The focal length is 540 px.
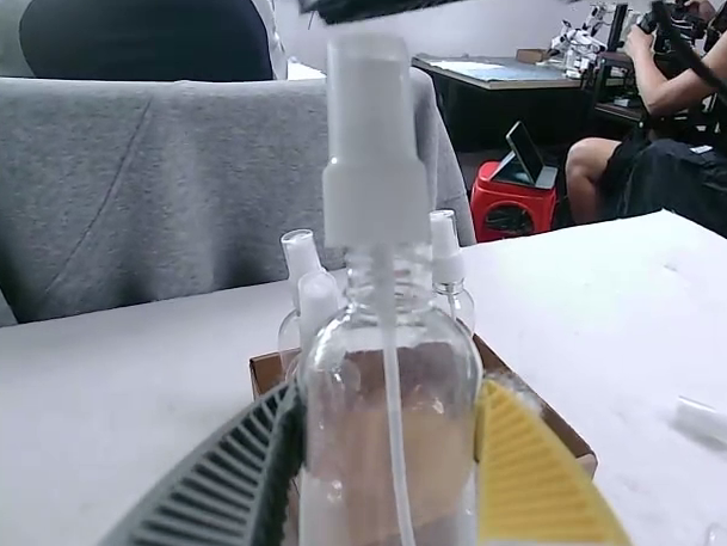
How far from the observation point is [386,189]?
4.23 inches

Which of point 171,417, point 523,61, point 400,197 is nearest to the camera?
point 400,197

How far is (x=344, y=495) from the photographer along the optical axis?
4.57 inches

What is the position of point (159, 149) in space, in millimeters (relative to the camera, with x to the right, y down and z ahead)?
(-171, -103, 455)

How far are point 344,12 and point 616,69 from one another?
180.7 centimetres

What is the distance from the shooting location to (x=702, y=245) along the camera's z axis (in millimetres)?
619

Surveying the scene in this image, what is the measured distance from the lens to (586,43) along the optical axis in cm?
177.2

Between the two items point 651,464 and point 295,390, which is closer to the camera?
point 295,390

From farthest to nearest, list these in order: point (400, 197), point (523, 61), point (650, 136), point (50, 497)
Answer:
point (523, 61)
point (650, 136)
point (50, 497)
point (400, 197)

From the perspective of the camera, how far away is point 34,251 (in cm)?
47.8

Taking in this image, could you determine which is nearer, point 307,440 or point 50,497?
point 307,440

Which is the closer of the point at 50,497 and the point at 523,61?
the point at 50,497

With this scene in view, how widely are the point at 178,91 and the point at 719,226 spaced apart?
1.265 metres

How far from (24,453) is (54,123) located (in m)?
0.248

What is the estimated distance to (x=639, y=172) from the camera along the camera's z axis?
1341 mm

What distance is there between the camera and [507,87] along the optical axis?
69.72 inches

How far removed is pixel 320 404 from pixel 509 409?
0.039m

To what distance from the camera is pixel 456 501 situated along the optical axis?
11.6 centimetres

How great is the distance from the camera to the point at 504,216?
1.711 meters

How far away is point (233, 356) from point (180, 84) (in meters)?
0.231

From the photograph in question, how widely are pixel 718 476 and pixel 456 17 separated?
2.107 metres

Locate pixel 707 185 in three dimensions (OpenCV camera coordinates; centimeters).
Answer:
(79.1, -20.0, 124.0)

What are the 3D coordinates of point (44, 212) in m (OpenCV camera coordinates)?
(-0.271, -0.052, 0.462)
